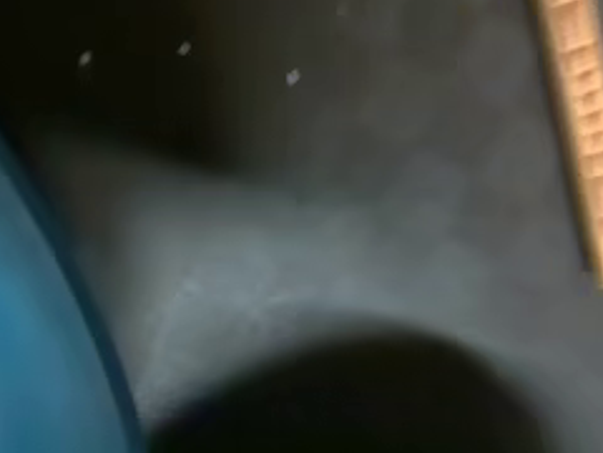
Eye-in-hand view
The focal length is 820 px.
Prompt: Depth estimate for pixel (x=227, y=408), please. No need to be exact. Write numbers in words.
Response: Fifteen centimetres

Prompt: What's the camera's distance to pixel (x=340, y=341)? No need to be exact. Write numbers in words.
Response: Fifteen centimetres

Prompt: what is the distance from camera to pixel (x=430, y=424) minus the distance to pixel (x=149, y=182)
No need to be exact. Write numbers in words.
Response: Two centimetres

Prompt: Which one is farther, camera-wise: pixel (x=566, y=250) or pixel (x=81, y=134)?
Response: Pixel (x=566, y=250)

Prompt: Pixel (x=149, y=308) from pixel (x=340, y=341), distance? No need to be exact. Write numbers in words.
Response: Four centimetres

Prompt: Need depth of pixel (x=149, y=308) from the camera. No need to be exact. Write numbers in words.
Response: Fourteen centimetres

